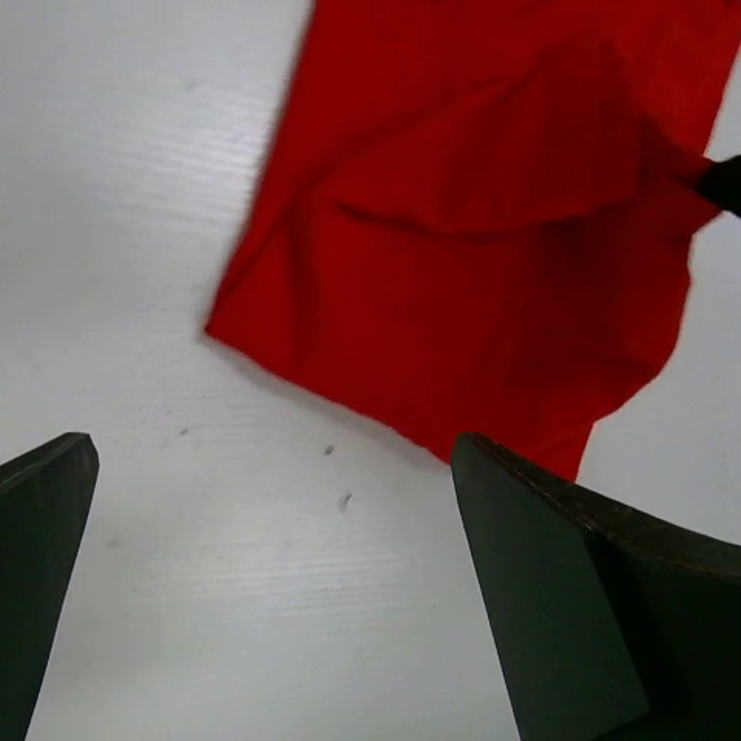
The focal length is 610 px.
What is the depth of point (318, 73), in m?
0.263
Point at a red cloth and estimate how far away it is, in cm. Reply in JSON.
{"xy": [460, 261], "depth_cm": 29.2}
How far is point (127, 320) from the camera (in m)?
0.251
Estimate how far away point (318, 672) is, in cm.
30.1
